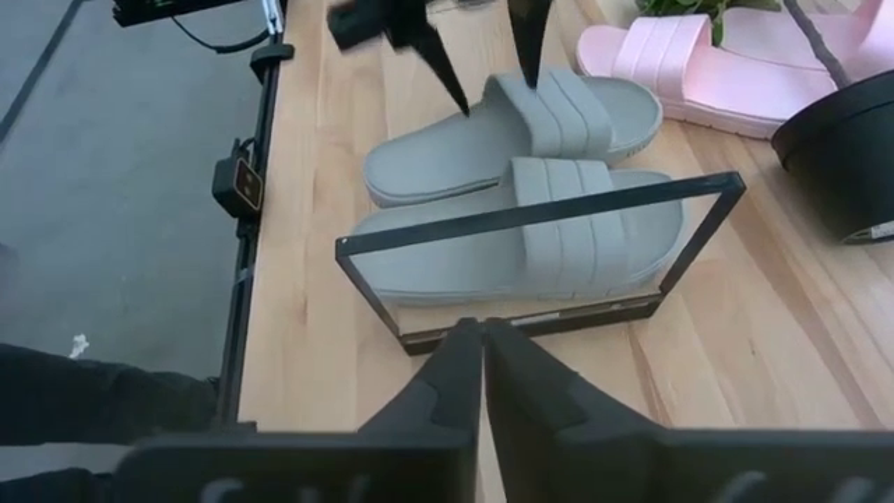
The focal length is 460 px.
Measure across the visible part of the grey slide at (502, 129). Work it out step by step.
Real size ≈ 26.0 cm
Edges: (366, 158), (654, 97)
Size in pixels = sqrt((654 - 366)^2 + (158 - 97)^2) = 294 px
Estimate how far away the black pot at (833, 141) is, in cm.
35.7
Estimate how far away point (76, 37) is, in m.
2.574
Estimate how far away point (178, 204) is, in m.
1.767
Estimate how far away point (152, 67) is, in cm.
229.3
